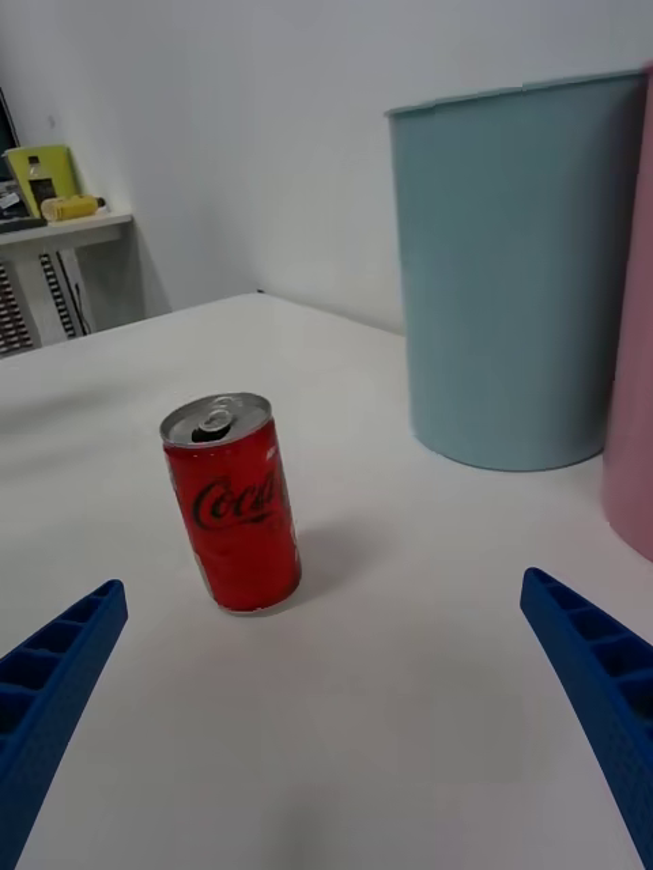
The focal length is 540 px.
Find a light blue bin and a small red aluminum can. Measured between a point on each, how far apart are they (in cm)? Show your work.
Light blue bin: at (518, 272), depth ≈ 29.5 cm
Small red aluminum can: at (231, 505), depth ≈ 23.9 cm
Gap in the image plane ≈ 19.3 cm
Depth gap = 29.5 - 23.9 = 5.6 cm
Distance = √(gap in the image plane² + depth gap²) = √(19.3² + 5.6²) = 20.1 cm
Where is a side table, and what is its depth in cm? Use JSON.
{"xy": [61, 233], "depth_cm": 141.0}
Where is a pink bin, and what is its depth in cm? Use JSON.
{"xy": [634, 423], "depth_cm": 26.5}
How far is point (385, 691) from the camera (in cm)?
22.7
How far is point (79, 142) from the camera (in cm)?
168.0
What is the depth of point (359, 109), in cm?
57.2
